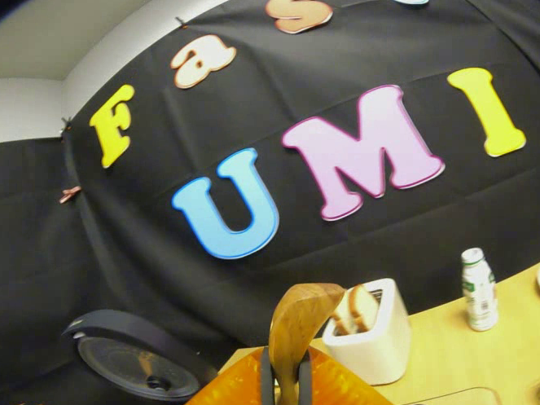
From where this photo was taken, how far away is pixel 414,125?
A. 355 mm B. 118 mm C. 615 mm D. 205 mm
C. 615 mm
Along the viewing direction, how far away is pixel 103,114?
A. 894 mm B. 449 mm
A. 894 mm
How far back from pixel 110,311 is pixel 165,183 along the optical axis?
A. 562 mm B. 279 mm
A. 562 mm
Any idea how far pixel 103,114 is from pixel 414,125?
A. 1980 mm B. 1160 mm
B. 1160 mm
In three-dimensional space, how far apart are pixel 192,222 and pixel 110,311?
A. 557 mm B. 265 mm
A. 557 mm
